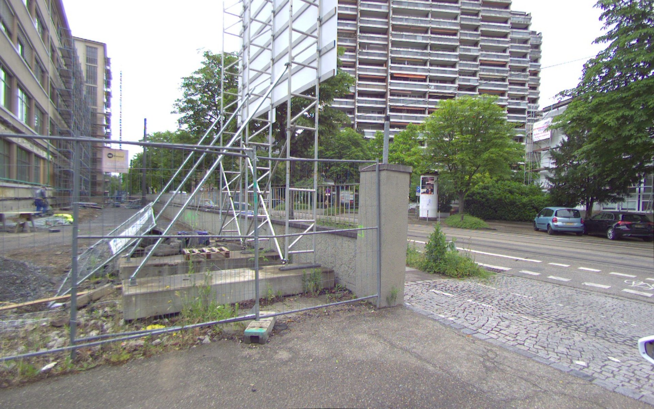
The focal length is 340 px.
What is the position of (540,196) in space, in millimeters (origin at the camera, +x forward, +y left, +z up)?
(27122, -17037, 794)

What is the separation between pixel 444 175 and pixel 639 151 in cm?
1510

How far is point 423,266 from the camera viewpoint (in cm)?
818

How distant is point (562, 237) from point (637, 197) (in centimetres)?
1879

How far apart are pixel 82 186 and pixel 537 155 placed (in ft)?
144

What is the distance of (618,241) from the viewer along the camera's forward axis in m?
15.2

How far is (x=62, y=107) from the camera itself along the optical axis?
35374mm

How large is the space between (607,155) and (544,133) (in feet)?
46.1

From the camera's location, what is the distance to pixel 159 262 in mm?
5857

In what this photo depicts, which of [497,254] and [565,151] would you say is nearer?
[497,254]

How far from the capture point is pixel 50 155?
1377 inches

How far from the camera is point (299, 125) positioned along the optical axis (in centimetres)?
555

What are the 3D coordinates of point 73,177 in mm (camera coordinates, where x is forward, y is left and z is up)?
(3044, 2326, 254)

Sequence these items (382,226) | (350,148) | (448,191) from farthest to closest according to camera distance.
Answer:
1. (350,148)
2. (448,191)
3. (382,226)

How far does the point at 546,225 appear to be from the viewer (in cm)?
1982

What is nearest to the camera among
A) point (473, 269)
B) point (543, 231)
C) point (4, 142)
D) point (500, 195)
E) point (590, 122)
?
point (473, 269)

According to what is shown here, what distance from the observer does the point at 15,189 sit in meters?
22.4

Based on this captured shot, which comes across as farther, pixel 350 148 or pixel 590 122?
pixel 350 148

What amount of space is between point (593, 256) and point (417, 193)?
86.6ft

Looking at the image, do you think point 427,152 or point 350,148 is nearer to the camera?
point 427,152

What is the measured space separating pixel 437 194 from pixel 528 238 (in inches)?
766

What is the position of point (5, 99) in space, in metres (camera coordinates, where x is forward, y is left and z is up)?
(21.58, 20.85, 6.67)

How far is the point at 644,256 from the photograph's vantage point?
413 inches
